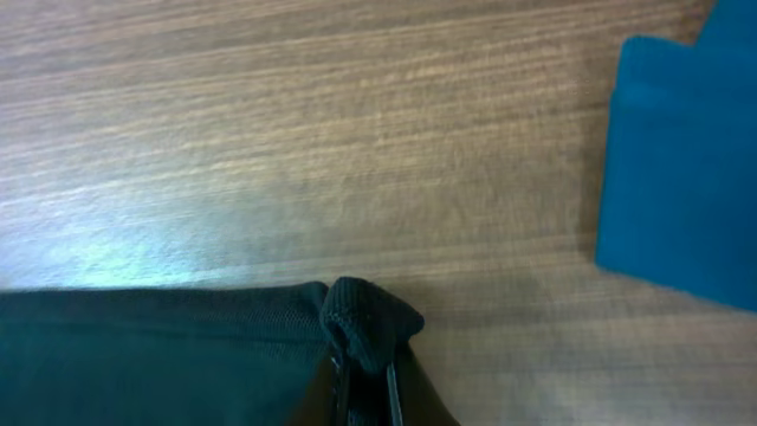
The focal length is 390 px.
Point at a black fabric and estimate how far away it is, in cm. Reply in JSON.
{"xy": [127, 356], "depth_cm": 14.0}
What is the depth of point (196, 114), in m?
0.163
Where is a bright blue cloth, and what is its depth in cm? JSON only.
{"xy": [677, 238], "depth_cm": 11.6}
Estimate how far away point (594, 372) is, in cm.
11.7
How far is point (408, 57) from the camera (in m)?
0.154
